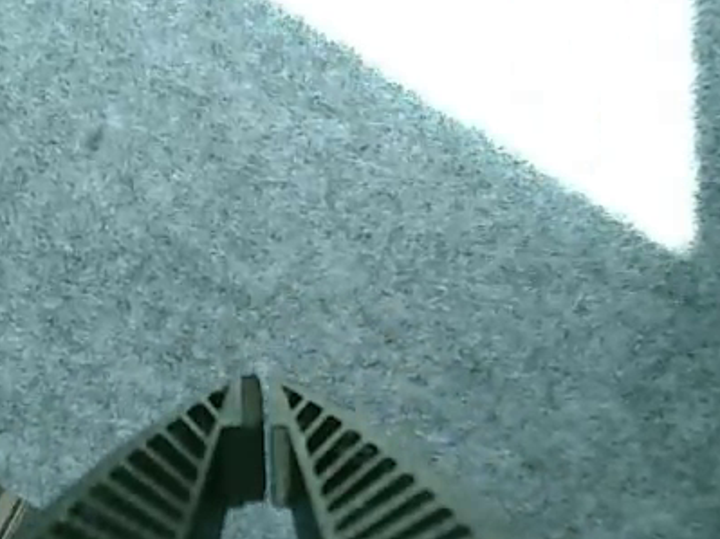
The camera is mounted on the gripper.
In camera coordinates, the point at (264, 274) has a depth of 244 mm.
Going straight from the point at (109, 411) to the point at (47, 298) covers 42 mm.
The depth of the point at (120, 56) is 233 mm.
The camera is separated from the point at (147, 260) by 246 mm.
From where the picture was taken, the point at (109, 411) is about 259 mm away.
